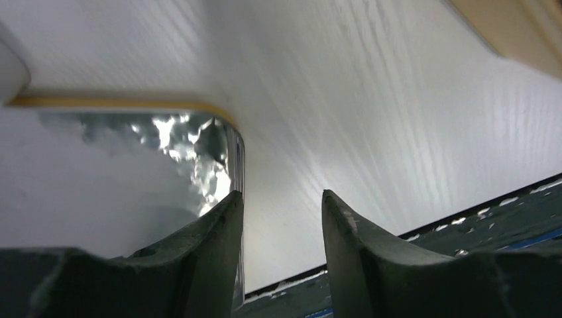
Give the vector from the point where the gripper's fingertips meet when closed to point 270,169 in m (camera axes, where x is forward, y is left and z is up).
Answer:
(0.011, 0.006, 0.013)

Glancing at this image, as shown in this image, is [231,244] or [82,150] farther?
[82,150]

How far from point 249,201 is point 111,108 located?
87 millimetres

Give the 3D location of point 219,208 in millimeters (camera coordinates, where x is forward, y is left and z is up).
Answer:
(115, 26, -19)

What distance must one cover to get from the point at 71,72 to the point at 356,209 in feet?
0.545

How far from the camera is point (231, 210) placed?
0.376 feet

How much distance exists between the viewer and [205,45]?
0.118 metres

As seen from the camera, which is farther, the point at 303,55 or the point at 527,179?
the point at 527,179

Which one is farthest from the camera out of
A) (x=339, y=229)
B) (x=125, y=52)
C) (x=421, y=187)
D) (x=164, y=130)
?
(x=421, y=187)

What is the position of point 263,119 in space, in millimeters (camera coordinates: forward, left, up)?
(141, 11, 20)

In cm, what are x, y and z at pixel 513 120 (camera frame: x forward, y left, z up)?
(15.4, -12.3, 2.2)

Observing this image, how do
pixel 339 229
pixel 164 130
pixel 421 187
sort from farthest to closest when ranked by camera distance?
pixel 421 187 → pixel 164 130 → pixel 339 229

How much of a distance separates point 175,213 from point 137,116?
67 millimetres

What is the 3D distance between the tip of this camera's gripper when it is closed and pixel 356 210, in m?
0.063

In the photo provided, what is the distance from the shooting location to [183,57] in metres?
0.120

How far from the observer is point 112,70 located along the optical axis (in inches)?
4.76

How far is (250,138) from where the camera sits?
0.147m

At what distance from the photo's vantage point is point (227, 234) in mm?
102

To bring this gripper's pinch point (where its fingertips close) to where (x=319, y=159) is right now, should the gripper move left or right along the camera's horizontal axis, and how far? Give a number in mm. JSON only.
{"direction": "right", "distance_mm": 21}

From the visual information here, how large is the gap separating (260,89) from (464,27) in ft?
0.302

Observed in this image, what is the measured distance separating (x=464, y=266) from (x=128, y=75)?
13.5cm

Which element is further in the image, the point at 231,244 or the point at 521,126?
the point at 521,126

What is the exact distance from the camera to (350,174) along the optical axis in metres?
0.168

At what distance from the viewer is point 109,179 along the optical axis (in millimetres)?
155

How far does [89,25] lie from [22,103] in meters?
0.051

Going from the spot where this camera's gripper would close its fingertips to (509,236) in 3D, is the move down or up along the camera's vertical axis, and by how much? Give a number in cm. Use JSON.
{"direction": "down", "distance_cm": 4.0}

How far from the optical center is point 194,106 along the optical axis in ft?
0.440
